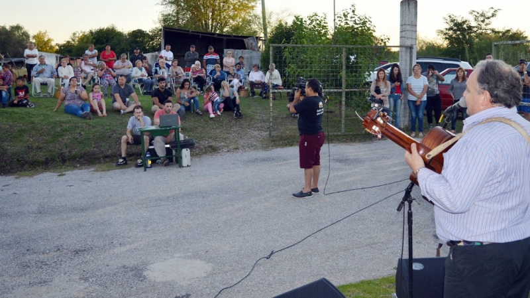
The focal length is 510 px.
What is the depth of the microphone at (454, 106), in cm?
494.7
